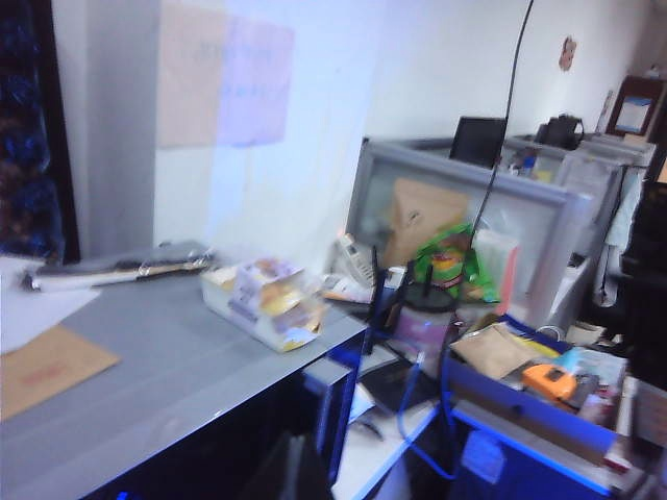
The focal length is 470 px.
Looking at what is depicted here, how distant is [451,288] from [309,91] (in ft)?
1.832

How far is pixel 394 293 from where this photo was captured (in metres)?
1.022

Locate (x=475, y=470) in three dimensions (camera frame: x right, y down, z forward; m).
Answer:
(0.248, 0.407, 0.883)

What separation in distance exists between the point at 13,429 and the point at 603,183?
7.686 feet

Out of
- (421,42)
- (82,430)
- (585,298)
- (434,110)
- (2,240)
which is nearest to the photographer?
(82,430)

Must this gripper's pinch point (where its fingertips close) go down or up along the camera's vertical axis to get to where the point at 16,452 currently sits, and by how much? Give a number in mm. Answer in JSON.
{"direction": "down", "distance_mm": 95}

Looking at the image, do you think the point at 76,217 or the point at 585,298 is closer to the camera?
the point at 76,217

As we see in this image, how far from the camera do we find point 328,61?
39.40 inches

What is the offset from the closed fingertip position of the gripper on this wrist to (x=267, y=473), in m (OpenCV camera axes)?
(-0.004, 0.001, -0.011)

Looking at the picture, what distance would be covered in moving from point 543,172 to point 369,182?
1.292m

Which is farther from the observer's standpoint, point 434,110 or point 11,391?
point 434,110

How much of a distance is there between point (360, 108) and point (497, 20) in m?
1.148

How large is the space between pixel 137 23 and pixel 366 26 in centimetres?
54.2

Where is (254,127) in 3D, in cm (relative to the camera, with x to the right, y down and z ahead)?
(-16.4, -23.2, 88.8)

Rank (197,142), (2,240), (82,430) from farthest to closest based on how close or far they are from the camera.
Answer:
(197,142)
(2,240)
(82,430)

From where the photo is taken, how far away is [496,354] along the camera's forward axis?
0.929m

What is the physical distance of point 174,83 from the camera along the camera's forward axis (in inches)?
28.44

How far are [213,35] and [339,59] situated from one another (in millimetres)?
352

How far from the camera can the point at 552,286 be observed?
1180 millimetres

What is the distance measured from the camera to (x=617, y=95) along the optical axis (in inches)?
160.77

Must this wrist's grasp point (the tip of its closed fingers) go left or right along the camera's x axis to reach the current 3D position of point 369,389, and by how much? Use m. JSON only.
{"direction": "right", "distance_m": 0.057}

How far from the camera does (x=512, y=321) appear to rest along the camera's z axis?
3.529 feet

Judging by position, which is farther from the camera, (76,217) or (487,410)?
(487,410)

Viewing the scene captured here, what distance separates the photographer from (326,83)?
1.022m

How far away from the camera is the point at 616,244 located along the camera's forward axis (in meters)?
2.157

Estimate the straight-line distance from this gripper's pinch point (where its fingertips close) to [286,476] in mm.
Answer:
8

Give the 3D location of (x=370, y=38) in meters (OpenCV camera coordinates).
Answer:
(0.065, -0.495, 1.101)
